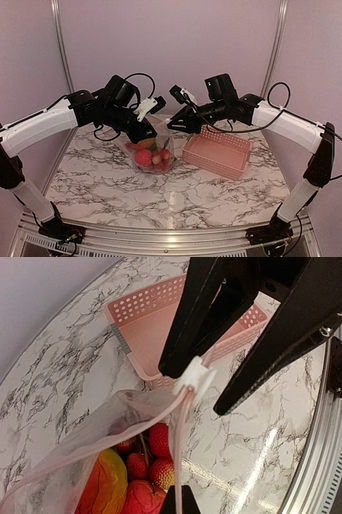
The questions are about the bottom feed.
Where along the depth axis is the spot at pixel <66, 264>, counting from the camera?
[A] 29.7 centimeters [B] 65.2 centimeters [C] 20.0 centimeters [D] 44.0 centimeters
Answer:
D
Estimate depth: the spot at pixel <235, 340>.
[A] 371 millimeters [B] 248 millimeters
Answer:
A
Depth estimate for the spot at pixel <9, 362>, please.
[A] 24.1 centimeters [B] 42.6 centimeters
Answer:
B
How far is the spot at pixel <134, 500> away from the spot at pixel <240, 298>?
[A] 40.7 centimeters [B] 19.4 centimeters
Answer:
B
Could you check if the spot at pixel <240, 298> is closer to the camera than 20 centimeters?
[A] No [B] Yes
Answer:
B
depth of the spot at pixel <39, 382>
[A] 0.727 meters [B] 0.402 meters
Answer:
B
